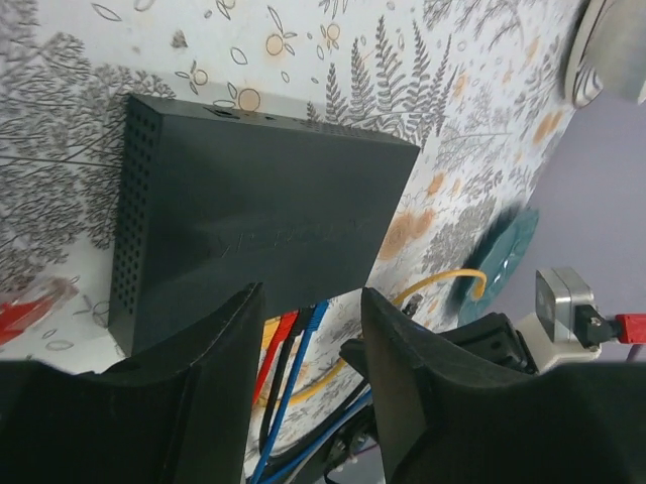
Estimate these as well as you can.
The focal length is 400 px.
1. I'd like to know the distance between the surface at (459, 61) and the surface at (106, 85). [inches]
It comes to 8.9 inches.
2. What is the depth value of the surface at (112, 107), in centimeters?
Its depth is about 12.7 centimeters.
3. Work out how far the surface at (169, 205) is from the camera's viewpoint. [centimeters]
Roughly 13.1 centimeters from the viewpoint.
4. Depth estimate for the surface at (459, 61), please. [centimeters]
About 26.3 centimeters from the camera.
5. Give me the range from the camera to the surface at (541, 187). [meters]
About 0.614 meters from the camera.
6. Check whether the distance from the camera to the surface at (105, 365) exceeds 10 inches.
No
